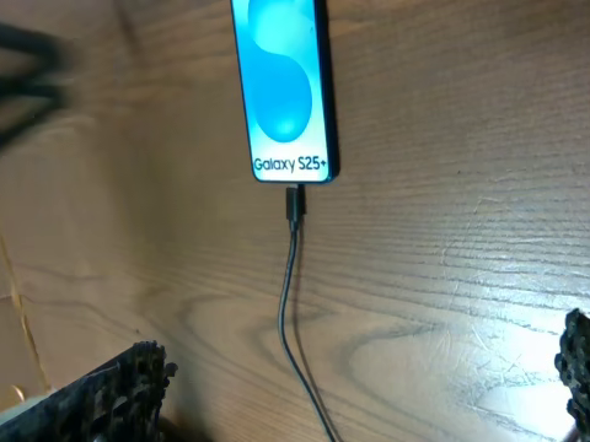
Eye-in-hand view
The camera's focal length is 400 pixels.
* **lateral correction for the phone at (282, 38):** left
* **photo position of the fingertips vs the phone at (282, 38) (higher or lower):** lower
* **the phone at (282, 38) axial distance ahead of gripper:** 19.8 centimeters
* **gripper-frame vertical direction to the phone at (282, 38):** up
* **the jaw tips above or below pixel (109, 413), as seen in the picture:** above
